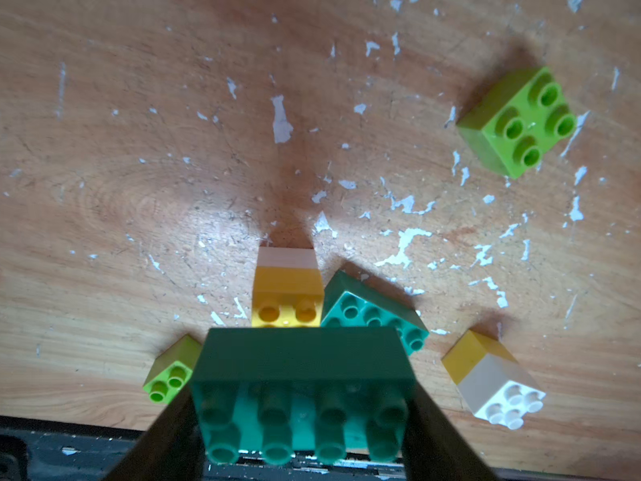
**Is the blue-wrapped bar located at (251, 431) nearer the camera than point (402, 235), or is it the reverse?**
I can't find the blue-wrapped bar in this picture.

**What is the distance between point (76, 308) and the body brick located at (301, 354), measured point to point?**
The straight-line distance between point (76, 308) and the body brick located at (301, 354) is 15.4cm.

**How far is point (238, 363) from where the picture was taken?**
Point (238, 363) is at a depth of 7.4cm.

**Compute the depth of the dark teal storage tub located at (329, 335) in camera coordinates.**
I don't see any dark teal storage tub in this image.

